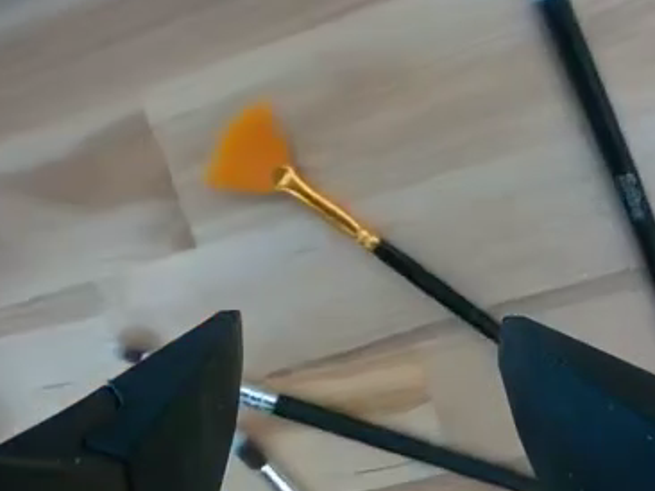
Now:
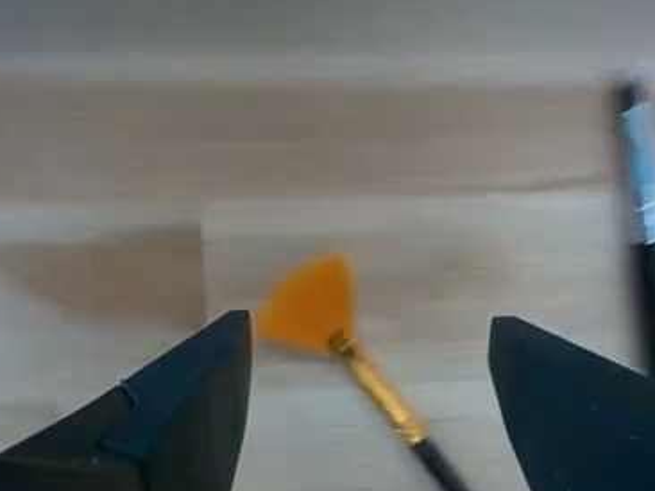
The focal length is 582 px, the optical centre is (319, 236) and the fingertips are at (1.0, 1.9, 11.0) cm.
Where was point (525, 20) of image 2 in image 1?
out of view
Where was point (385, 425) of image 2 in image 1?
[344, 238]
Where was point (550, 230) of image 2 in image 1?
[449, 18]
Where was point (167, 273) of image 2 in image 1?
[134, 161]
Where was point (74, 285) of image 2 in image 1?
[73, 188]
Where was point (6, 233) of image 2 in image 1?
[16, 162]
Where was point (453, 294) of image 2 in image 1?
[380, 106]
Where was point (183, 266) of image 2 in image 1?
[143, 151]
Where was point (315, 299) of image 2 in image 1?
[252, 148]
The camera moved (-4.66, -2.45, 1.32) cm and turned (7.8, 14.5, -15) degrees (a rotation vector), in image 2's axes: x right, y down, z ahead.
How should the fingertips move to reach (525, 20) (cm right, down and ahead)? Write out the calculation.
In image 1: out of view, so can't triangulate
Depth ≈ 12.0 cm
Right of the camera = (x - centre x) × depth / focal length = (525 - 319) × 12.0 / 582 = 4.2 cm
Down from the camera = (y - centre y) × depth / focal length = (20 - 236) × 12.0 / 582 = -4.5 cm
From the fingertips = (right, down, depth) - fingertips = (4.2, -4.5, 12.0) - (1.0, 1.9, 11.0) = (3.2, -6.4, 1.0) cm
Would closing now pinch that exact spot? no
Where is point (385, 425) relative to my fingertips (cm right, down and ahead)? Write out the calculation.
In image 1: (344, 238)
Lens distortion: small
Without the rotation = (344, 238) rotated by (-7.8, -14.5, 15) degrees = (184, 305)
Disparity in x = 184 - 385 = -201 px
Pixels from centre = 184 - 319 = -135 px
Depth = (focal length × move right - pixels from centre × move ahead) / disparity = (582 × (-4.66) - (-135) × 1.32) / (-201) = (-2712.12 - (-178.2)) / (-201) = -2533.92 / (-201) = 12.6 cm
Right of the camera = (x - centre x) × depth / focal length = (385 - 319) × 12.6 / 582 = 1.4 cm
Down from the camera = (y - centre y) × depth / focal length = (425 - 236) × 12.6 / 582 = 4.1 cm
From the fingertips = (right, down, depth) - fingertips = (1.4, 4.1, 12.6) - (1.0, 1.9, 11.0) = (0.4, 2.2, 1.6) cm
Would closing now pinch that exact spot? no
